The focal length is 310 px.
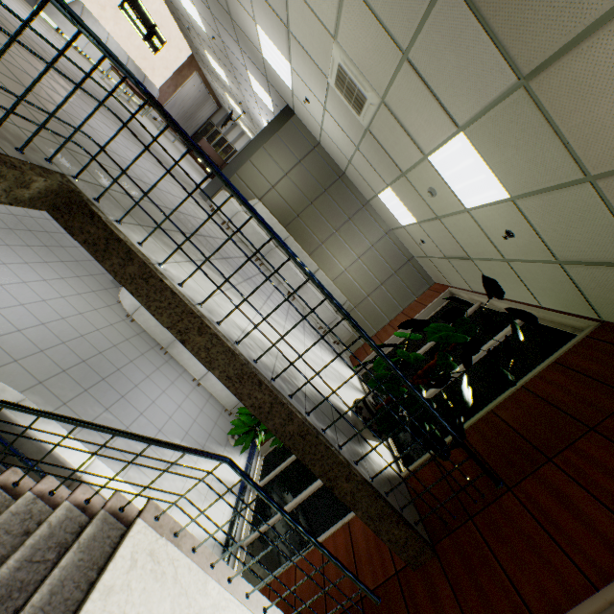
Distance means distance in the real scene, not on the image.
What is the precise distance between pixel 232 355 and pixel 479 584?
299 centimetres

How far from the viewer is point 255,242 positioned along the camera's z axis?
25.2ft

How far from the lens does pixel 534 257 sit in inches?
161

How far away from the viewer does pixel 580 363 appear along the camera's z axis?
367cm

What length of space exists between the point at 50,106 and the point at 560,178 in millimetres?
5508

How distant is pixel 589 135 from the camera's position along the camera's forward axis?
2.38 metres

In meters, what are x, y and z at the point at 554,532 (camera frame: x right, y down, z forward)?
(2.12, 1.93, 2.62)

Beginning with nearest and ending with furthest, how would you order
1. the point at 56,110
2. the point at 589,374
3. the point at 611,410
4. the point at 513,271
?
1. the point at 56,110
2. the point at 611,410
3. the point at 589,374
4. the point at 513,271

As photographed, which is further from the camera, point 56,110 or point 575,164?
point 575,164

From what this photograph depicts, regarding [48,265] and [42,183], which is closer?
[42,183]

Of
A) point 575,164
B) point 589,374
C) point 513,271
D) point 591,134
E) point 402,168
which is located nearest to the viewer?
point 591,134

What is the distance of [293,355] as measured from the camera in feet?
14.0

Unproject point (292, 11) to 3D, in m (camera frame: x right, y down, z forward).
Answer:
(-0.22, -4.37, 4.54)

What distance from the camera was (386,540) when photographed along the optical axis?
3.13 m

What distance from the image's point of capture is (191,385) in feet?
26.9

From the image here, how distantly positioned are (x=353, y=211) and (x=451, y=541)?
24.0 feet

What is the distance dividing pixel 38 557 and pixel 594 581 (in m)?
4.23

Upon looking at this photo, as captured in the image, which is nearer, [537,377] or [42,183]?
[42,183]

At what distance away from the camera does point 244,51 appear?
7680mm

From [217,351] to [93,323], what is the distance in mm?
5759

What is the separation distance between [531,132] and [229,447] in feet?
26.4

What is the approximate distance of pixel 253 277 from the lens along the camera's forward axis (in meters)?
6.05

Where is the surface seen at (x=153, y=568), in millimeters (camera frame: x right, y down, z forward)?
(-1343, 2280, 2678)
